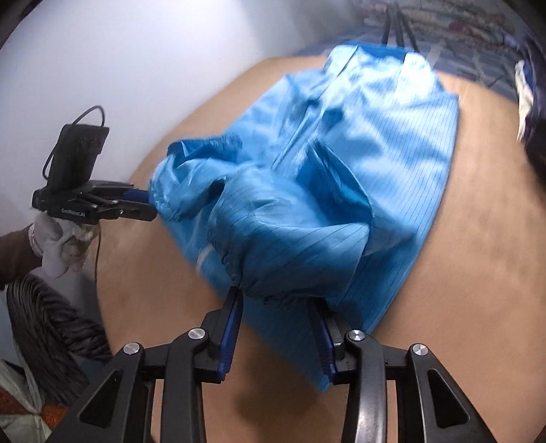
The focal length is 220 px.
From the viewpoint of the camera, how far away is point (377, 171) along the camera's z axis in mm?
207

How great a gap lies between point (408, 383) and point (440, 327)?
0.11 meters

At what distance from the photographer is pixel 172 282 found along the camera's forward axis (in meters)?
0.23

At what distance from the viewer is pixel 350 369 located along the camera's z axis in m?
0.06

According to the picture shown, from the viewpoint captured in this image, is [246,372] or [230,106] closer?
[246,372]

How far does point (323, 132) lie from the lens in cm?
26.1

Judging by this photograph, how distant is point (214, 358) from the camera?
6.6cm

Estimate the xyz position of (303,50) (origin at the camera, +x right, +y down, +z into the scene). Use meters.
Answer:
(0.104, -0.583, 0.578)

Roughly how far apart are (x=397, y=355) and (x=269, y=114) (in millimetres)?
349

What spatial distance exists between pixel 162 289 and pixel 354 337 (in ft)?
0.76

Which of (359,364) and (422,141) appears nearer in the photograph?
(359,364)

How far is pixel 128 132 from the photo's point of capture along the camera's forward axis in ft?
1.38

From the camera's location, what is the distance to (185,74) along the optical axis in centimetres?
44.0

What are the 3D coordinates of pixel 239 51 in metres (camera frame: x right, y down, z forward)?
(-0.097, -0.497, 0.494)

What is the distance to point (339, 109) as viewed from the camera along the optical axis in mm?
257

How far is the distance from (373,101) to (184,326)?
0.38 meters

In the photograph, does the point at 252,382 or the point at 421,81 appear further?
the point at 421,81
